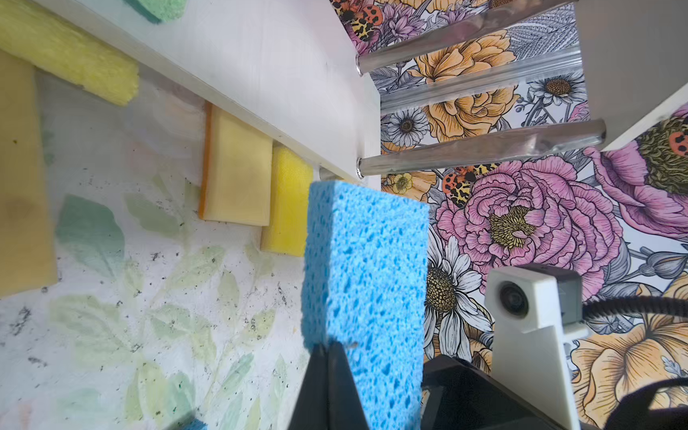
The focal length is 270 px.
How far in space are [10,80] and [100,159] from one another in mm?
54

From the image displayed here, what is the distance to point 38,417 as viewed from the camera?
13.7 cm

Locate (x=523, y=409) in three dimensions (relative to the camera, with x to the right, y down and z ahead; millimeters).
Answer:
(101, 103, 162)

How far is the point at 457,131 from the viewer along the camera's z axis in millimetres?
766

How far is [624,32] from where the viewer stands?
0.241 m

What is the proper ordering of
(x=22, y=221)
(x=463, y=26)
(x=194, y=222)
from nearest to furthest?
(x=22, y=221) → (x=194, y=222) → (x=463, y=26)

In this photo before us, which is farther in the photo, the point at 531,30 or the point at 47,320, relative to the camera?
the point at 531,30

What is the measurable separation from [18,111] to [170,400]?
19.7 cm

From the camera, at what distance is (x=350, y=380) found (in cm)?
7.6

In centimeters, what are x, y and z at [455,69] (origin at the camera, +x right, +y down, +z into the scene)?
(29.6, -36.5, 72.8)

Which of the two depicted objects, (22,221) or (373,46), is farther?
(373,46)

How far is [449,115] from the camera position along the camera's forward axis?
2.557ft

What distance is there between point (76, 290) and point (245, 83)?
0.535 feet

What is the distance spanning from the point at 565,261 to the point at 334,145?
609 mm

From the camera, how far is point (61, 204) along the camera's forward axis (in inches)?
5.77

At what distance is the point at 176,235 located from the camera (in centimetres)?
20.9

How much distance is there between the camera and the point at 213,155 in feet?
0.744

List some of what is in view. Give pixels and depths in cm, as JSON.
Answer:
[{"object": "sponge", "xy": [365, 274], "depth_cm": 9.9}]
